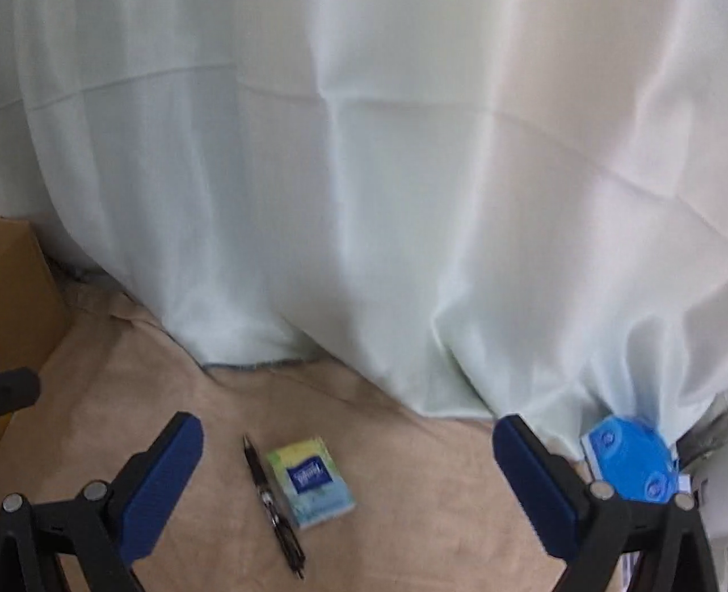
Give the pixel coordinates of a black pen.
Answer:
[274,507]

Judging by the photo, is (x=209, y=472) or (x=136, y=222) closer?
(x=209, y=472)

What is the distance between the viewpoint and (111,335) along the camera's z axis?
0.354 meters

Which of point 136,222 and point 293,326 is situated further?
point 293,326

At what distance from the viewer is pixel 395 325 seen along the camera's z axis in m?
0.295

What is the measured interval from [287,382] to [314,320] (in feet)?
0.328

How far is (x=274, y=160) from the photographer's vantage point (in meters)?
0.219

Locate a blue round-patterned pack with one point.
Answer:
(631, 464)

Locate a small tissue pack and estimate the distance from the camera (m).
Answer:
[311, 481], 0.265 m

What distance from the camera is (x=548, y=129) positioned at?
18.9 cm

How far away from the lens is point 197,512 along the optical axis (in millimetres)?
236

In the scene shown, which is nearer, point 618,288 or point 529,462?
point 529,462

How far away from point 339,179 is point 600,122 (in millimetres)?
175

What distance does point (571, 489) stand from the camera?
6.5 cm

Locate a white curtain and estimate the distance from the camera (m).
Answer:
(347, 157), 0.199 m

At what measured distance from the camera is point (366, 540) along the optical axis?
24.6 cm

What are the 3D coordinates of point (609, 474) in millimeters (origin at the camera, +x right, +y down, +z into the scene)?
(267, 185, 267)

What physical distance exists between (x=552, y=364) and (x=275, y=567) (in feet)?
0.965

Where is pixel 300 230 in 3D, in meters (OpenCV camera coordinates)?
(-0.045, -0.047, 0.245)

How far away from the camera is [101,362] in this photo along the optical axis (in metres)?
0.323

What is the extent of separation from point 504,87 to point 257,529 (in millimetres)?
383
